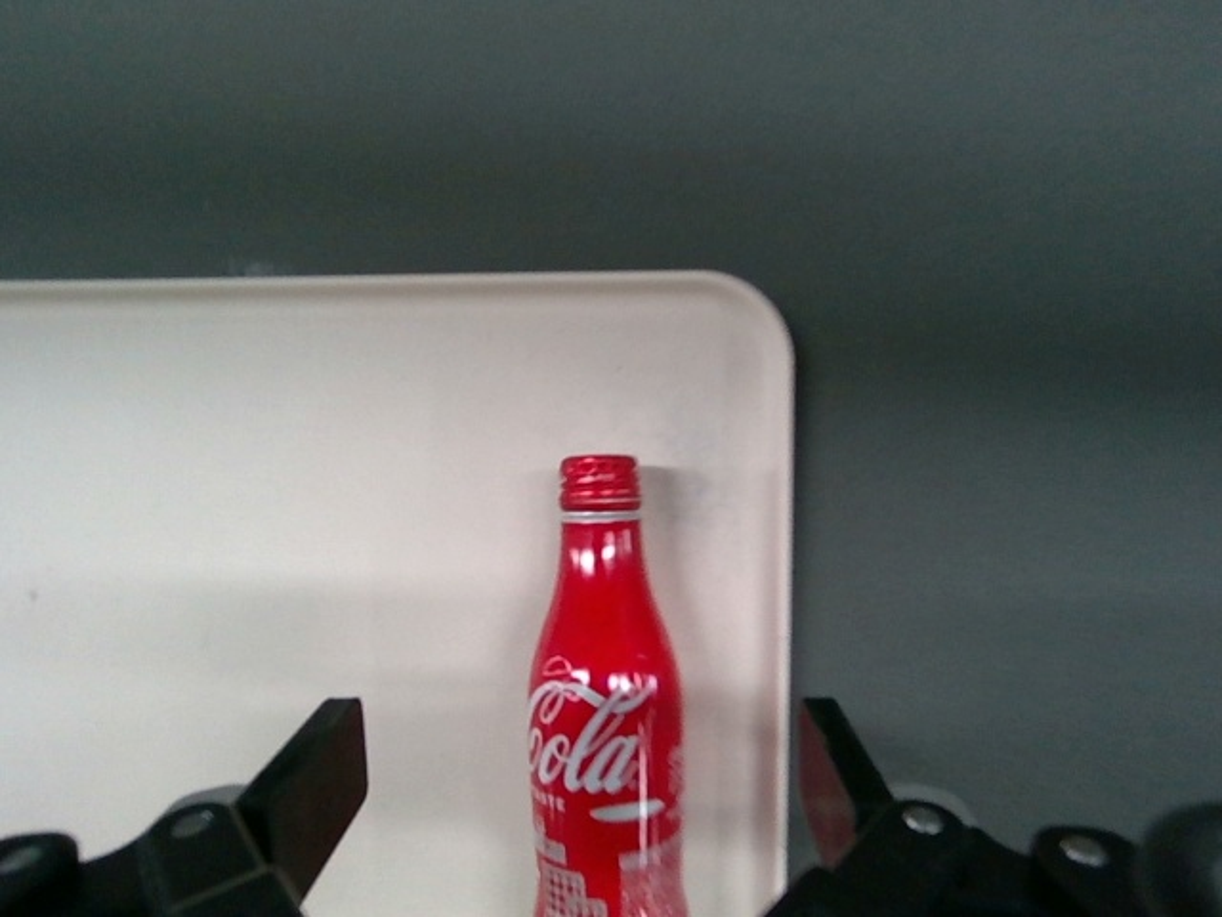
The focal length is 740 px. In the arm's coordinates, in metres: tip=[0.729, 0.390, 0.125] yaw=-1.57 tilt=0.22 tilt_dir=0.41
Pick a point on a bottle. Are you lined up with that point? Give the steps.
Bottle: pixel (602, 688)
Spot straight below the gripper: (616, 639)
Gap right in the image ≈ -0.004 m
Gap up in the image ≈ -0.015 m
Image right, in the arm's axes = (cos(yaw), sin(yaw)) = (cos(-1.57), sin(-1.57)) = (0.001, -1.000)
Image up, in the arm's axes = (-sin(yaw), cos(yaw)) = (1.000, 0.001)
Move = gap right * image right + gap up * image up = -0.004 * (0.001, -1.000) + (-0.015) * (1.000, 0.001) = (-0.015, 0.004) m
Goal = tip + move = (0.729, 0.390) + (-0.015, 0.004) = (0.714, 0.394) m
Length of the move = sqrt((-0.015)^2 + 0.004^2) = 0.016 m
Lined up (within 0.02 m)? 0.016 < 0.02, so yes
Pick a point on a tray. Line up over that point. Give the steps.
Tray: pixel (289, 478)
Spot straight below the gripper: (616, 639)
Gap right in the image ≈ -0.140 m
Gap up in the image ≈ 0.059 m
Image right, in the arm's axes = (cos(yaw), sin(yaw)) = (cos(-1.57), sin(-1.57)) = (0.001, -1.000)
Image up, in the arm's axes = (-sin(yaw), cos(yaw)) = (1.000, 0.001)
Move = gap right * image right + gap up * image up = -0.140 * (0.001, -1.000) + 0.059 * (1.000, 0.001) = (0.059, 0.140) m
Goal = tip + move = (0.729, 0.390) + (0.059, 0.140) = (0.788, 0.530) m
Length of the move = sqrt(0.059^2 + 0.140^2) = 0.152 m
Lined up before the move (within 0.02 m)? 0.152 >= 0.02, so no
